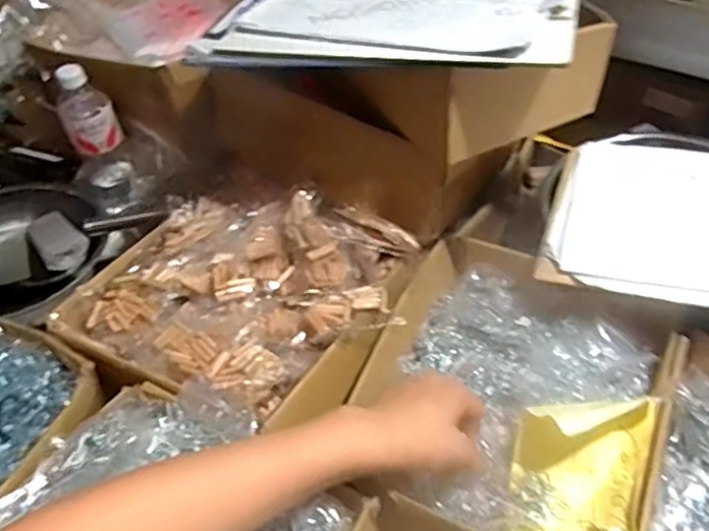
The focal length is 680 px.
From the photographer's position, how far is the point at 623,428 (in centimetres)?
57.6

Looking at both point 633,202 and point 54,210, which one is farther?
point 54,210

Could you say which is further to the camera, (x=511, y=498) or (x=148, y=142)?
(x=148, y=142)

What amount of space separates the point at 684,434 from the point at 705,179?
0.298m

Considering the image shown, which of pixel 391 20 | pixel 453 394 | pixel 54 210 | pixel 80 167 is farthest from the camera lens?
pixel 80 167

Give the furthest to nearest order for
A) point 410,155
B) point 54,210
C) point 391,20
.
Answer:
point 54,210
point 410,155
point 391,20

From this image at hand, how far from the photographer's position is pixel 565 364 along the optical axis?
0.651 meters

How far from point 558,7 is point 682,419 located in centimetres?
39.3

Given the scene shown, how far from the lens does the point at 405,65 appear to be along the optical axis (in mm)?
599

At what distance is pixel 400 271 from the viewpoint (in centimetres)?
72.9

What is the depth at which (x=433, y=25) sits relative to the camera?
626 millimetres

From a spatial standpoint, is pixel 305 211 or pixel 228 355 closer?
pixel 228 355

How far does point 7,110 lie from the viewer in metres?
1.183

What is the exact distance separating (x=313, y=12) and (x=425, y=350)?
36.2 centimetres

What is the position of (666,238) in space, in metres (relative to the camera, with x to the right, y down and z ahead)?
(0.319, -0.028, 0.673)

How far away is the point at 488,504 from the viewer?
22.65 inches

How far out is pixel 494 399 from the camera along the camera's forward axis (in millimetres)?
654

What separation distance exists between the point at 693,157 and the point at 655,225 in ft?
0.406

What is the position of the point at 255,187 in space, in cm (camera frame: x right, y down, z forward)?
(-11.6, -9.2, 81.2)

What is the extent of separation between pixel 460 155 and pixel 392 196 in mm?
121

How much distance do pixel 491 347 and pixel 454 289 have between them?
8.5 cm

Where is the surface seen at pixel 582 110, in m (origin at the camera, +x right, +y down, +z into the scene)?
(0.242, -0.165, 0.705)

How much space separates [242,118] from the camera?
83.6 centimetres
